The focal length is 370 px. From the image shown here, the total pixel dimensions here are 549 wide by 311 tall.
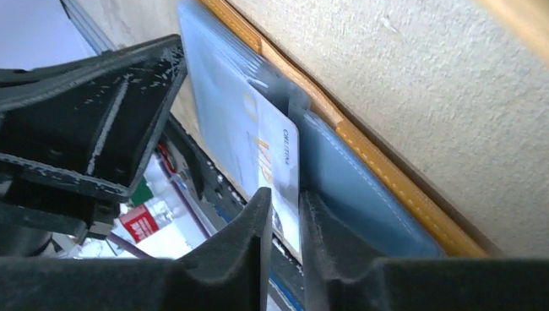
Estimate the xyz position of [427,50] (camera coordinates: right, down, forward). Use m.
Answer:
(0.033, -0.023, 0.077)

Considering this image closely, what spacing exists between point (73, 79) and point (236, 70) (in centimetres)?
8.0

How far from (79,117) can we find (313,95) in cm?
11.8

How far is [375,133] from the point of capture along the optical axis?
107 mm

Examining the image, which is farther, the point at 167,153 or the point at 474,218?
the point at 167,153

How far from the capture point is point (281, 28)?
12.0 centimetres

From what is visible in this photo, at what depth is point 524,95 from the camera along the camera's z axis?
65mm

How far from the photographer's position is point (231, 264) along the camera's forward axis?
0.238ft

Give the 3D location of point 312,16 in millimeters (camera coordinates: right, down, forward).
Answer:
(11, -40, 104)

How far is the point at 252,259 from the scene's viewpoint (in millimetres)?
80

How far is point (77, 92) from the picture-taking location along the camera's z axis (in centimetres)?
16.9

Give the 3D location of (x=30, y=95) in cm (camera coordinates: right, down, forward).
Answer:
(-10.2, -2.5, 15.7)

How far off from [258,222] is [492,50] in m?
0.069

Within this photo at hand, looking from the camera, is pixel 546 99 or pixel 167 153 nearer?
pixel 546 99

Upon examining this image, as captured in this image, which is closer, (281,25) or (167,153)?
(281,25)

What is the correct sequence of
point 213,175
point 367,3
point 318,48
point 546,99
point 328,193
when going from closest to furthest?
point 546,99 < point 367,3 < point 318,48 < point 328,193 < point 213,175

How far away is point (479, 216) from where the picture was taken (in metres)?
0.089

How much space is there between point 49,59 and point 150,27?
437mm

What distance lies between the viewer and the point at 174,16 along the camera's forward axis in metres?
0.198

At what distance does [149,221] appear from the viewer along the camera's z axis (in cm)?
72.7

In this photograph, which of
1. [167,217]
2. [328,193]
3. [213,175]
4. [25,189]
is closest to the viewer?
[328,193]

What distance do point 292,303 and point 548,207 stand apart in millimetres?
240
